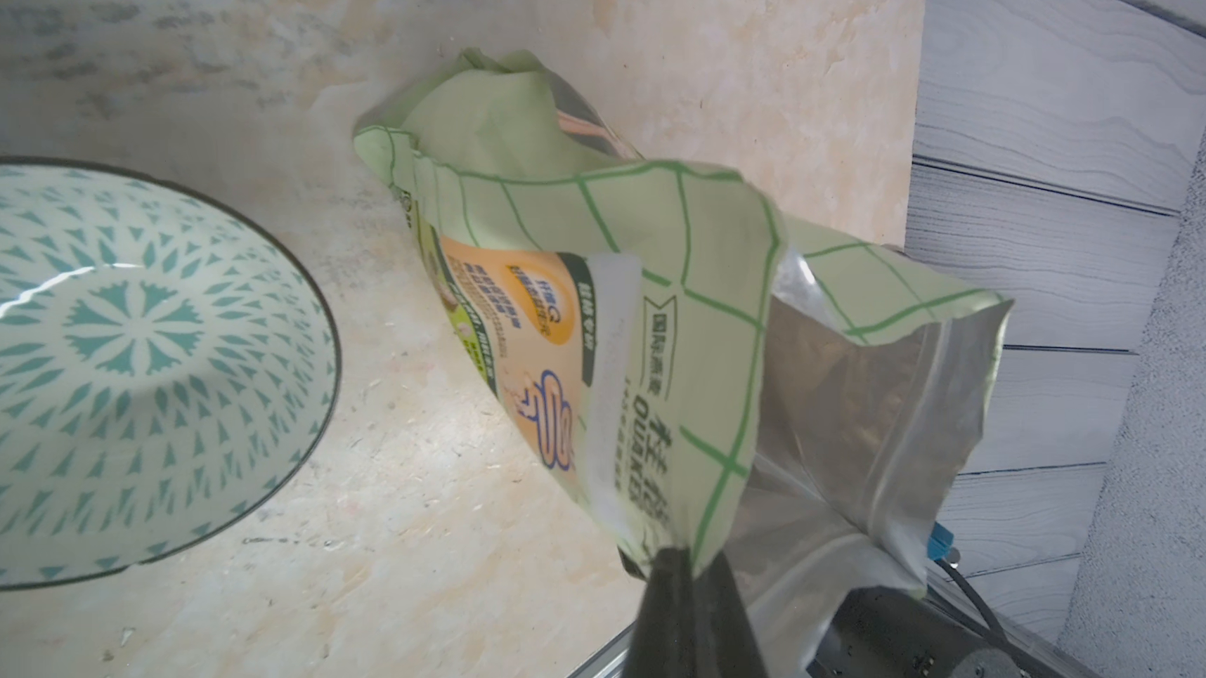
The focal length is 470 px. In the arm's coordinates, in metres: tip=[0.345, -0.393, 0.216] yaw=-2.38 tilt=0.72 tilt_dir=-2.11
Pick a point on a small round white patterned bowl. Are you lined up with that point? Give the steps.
Small round white patterned bowl: at (165, 354)
Spot straight below the gripper: (612, 495)
Offset right in the picture ≈ -0.089 m
Offset up in the picture ≈ 0.005 m
Picture right, in the arm's axes = (cos(yaw), sin(yaw)) = (cos(-2.38), sin(-2.38)) = (-0.724, -0.690)
Picture up, in the arm's axes = (-sin(yaw), cos(yaw)) = (0.690, -0.724)
Move = offset right × picture right + offset up × picture up = -0.089 × (-0.724, -0.690) + 0.005 × (0.690, -0.724) = (0.068, 0.058) m
New position = tip + move = (0.345, -0.393) + (0.068, 0.058) = (0.413, -0.335) m
Length of the move = √(0.068² + 0.058²) = 0.089 m
Lined up (within 0.02 m)? 0.089 ≥ 0.02, so no
